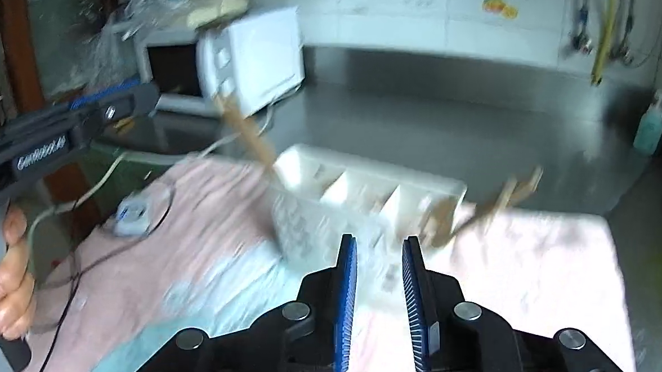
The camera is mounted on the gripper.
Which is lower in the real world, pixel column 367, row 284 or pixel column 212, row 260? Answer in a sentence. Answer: Pixel column 212, row 260 is lower.
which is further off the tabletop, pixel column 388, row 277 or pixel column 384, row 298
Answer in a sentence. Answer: Pixel column 388, row 277 is higher.
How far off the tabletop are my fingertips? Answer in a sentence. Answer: The drop is 22.9 cm.
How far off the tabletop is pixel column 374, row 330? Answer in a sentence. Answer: Its height is 0.0 cm.
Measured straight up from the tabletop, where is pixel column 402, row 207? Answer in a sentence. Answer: It's 11.3 cm up.
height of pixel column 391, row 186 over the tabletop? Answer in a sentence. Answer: Its height is 13.2 cm.
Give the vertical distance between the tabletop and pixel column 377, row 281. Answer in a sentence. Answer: It's 5.5 cm up.
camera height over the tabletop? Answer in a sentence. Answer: It's 32.4 cm up.
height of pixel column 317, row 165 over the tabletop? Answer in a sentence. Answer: It's 13.3 cm up.
